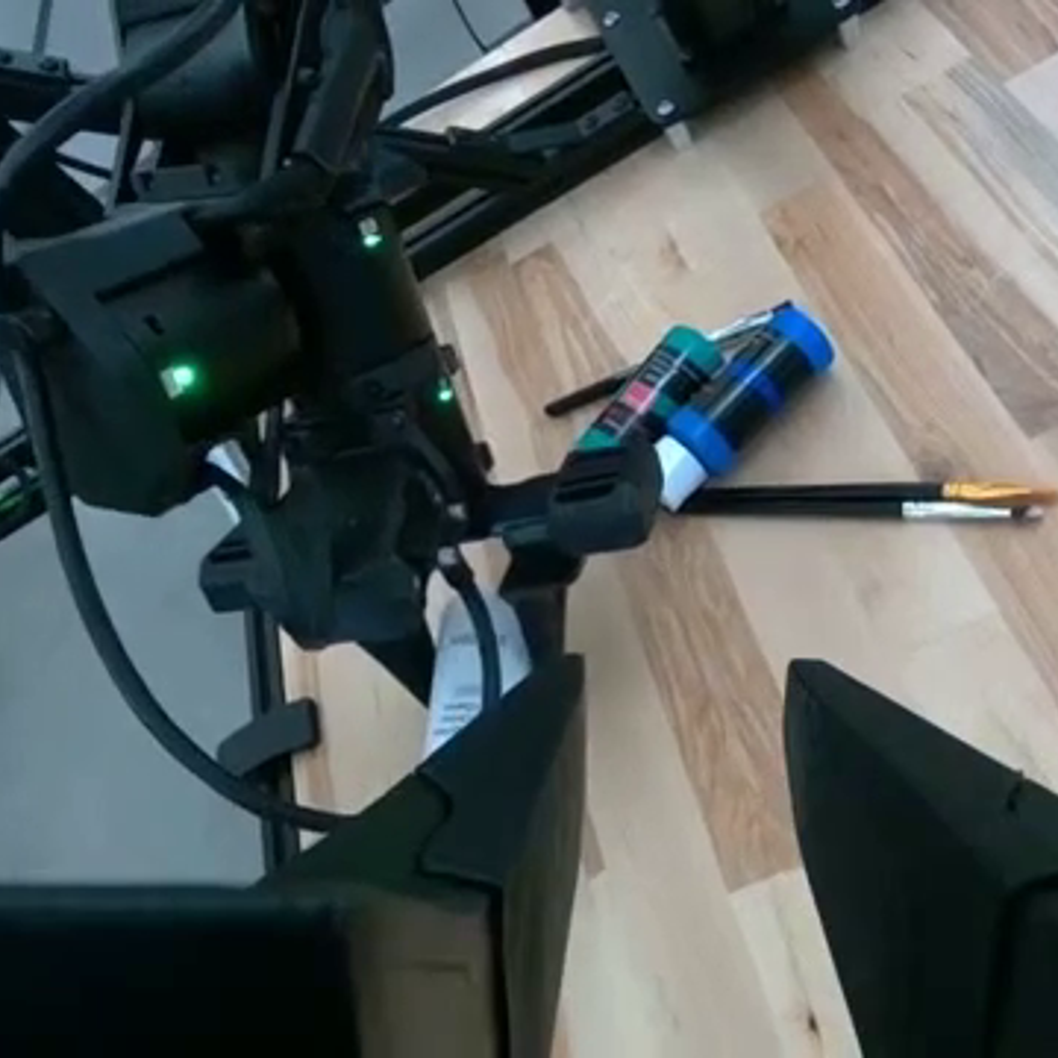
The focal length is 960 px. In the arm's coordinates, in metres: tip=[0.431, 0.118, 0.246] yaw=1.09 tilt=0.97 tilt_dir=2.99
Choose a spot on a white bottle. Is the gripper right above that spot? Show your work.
White bottle: at (456, 665)
Spot straight below the gripper: (972, 957)
Offset right in the picture ≈ -0.172 m
Offset up in the picture ≈ 0.113 m
Picture right, in the arm's axes = (cos(yaw), sin(yaw)) = (cos(1.09), sin(1.09)) = (0.462, 0.887)
Picture up, in the arm's axes = (-sin(yaw), cos(yaw)) = (-0.887, 0.462)
Move = offset right × picture right + offset up × picture up = -0.172 × (0.462, 0.887) + 0.113 × (-0.887, 0.462) = (-0.180, -0.100) m
Goal = tip + move = (0.431, 0.118) + (-0.180, -0.100) = (0.251, 0.018) m
Distance to move = √((-0.180)² + (-0.100)²) = 0.206 m
Lined up (within 0.02 m)? 0.206 ≥ 0.02, so no
